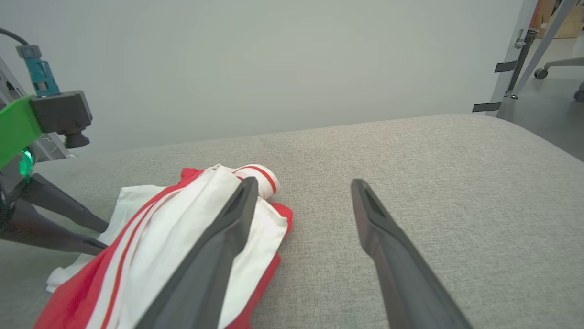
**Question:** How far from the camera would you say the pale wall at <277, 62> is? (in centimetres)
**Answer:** 46.7 cm

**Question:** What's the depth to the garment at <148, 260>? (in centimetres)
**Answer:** 12.8 cm

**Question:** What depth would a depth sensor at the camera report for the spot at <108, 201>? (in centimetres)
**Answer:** 25.7 cm

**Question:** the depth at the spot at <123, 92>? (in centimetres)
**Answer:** 51.8 cm

